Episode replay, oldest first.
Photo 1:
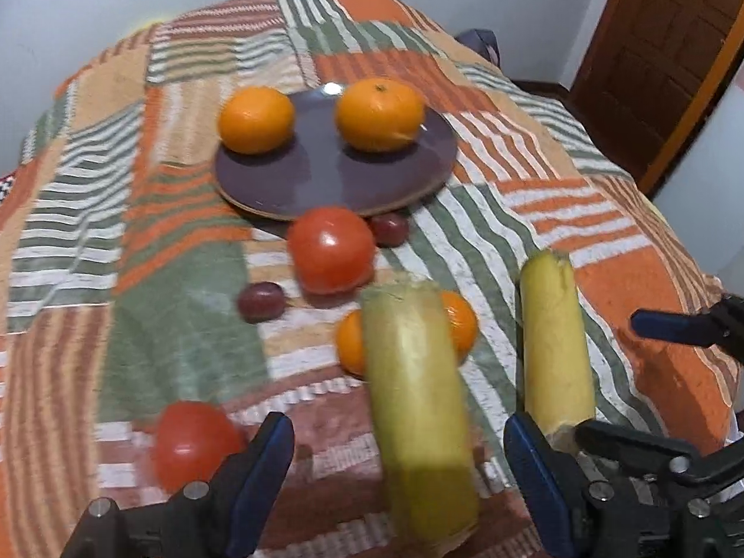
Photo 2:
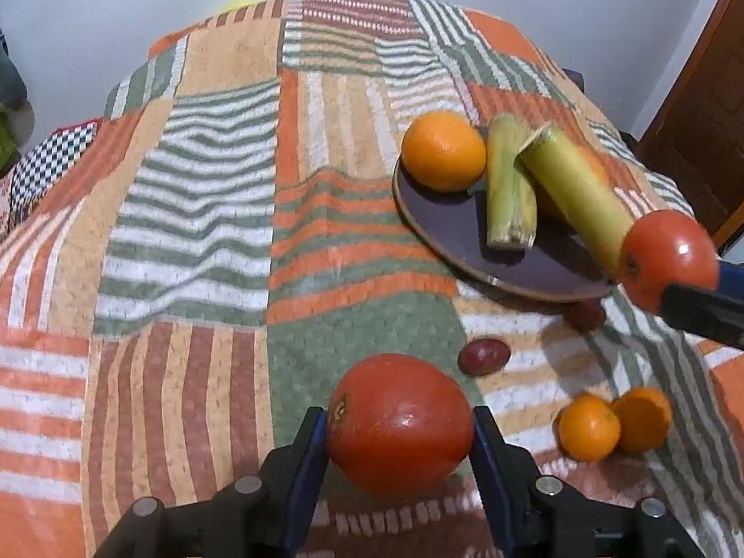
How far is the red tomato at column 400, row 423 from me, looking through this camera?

95 mm

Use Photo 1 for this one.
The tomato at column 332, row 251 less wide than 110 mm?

Yes

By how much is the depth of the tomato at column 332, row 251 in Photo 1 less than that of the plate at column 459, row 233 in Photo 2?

61 mm

